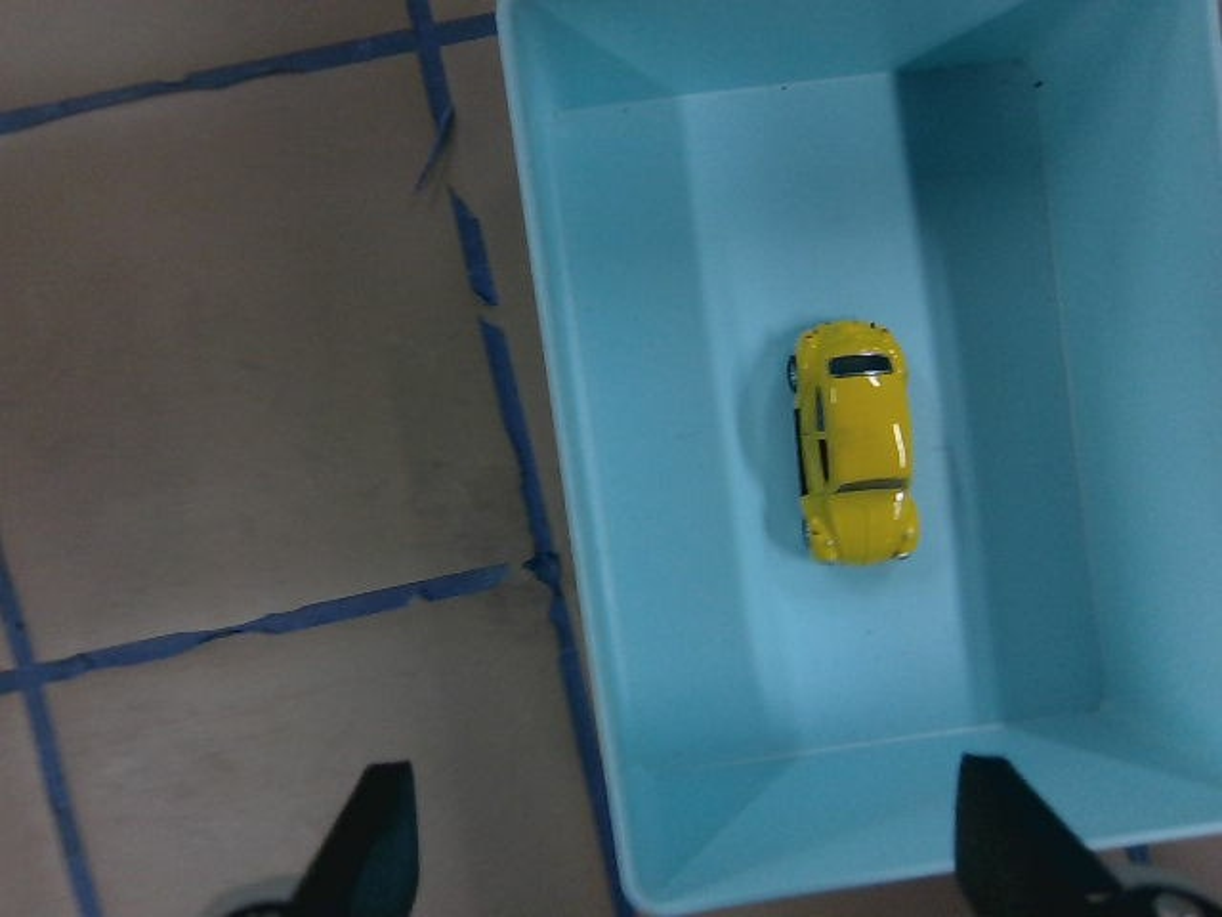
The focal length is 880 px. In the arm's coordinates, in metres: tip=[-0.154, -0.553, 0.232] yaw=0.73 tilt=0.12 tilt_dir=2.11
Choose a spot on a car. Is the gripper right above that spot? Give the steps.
Car: at (846, 371)
Where the gripper would land: (633, 601)
Gap right in the image ≈ 0.087 m
Gap up in the image ≈ 0.098 m
Image right, in the arm's axes = (cos(yaw), sin(yaw)) = (cos(0.73), sin(0.73)) = (0.745, 0.667)
Image up, in the arm's axes = (-sin(yaw), cos(yaw)) = (-0.667, 0.745)
Move = gap right × image right + gap up × image up = 0.087 × (0.745, 0.667) + 0.098 × (-0.667, 0.745) = (-0.001, 0.131) m
Goal = tip + move = (-0.154, -0.553) + (-0.001, 0.131) = (-0.155, -0.422) m
Distance to move = √((-0.001)² + 0.131²) = 0.131 m
Lined up (within 0.02 m)? 0.131 ≥ 0.02, so no
